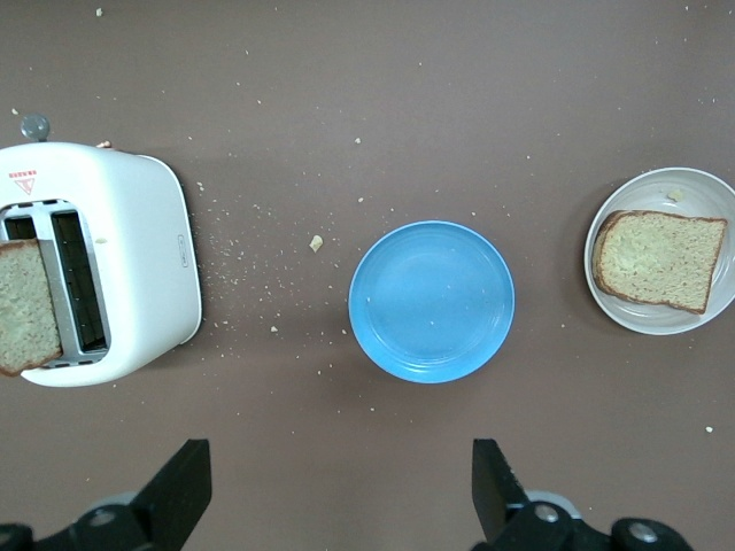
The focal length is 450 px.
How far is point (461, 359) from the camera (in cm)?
55.1
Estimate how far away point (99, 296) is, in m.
0.393
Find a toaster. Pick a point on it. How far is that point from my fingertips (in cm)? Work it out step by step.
Where the fingertips would meet: pixel (343, 448), depth ≈ 16.4 cm
Toaster: pixel (103, 211), depth ≈ 38.3 cm
Forward = object depth − fingertip depth = 38.3 − 16.4 = 21.9 cm
Right of the fingertips ≈ -22.2 cm
Down from the fingertips ≈ -12.2 cm
Total distance = √(forward² + right² + down²) = √(21.9² + (-22.2)² + (-12.2)²) = 33.5 cm
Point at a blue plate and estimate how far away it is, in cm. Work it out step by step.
Pixel: (432, 297)
Edge pixels: (357, 339), (505, 265)
Size in pixels = √((505 − 357)² + (339 − 265)²) = 165 px
True size ≈ 19.7 cm
Depth = focal length × true size ÷ size in pixels = 450 × 19.7 ÷ 165 = 53.7 cm
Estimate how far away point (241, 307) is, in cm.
55.7
